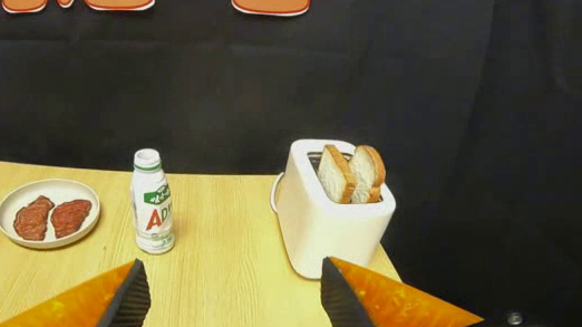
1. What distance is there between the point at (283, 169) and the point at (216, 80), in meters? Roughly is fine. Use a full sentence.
The actual distance between the point at (283, 169) and the point at (216, 80) is close to 0.29 m.
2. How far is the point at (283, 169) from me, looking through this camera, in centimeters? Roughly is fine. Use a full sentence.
Looking through the camera, the point at (283, 169) is about 87 cm away.
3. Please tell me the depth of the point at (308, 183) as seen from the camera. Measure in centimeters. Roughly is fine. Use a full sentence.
The point at (308, 183) lies at roughly 46 cm from the camera.
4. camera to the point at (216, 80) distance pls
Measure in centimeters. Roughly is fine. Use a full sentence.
From the lens, the point at (216, 80) is about 72 cm away.
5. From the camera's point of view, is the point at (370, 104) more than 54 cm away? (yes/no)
yes
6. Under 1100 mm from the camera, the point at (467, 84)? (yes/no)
yes
